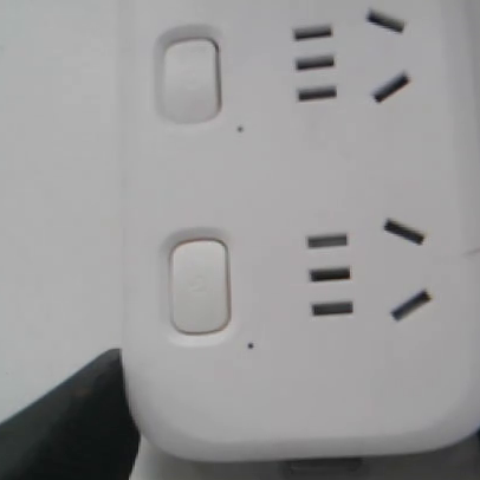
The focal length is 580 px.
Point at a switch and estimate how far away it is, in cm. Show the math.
Location: (188, 85)
Opposite edges: (189, 40), (189, 123)
Size in pixels = 123 - 40 = 83 px
True size ~ 1.7 cm
Distance = focal length * true size / size in pixels = 580 * 1.7 / 83 = 11.9 cm
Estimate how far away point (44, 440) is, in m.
0.088
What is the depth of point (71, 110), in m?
0.152
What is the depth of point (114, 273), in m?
0.144
